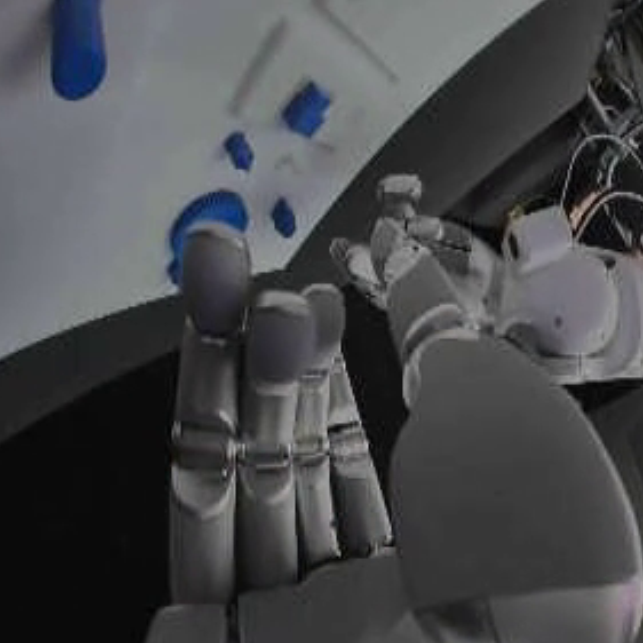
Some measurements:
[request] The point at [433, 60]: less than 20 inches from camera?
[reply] Yep
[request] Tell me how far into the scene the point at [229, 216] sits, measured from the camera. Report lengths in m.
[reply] About 0.218 meters
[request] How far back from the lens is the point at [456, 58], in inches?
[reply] About 8.2 inches
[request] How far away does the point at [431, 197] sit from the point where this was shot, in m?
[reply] About 0.519 meters
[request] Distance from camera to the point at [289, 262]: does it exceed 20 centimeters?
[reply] Yep
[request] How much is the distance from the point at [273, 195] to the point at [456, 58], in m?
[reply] About 0.177 meters
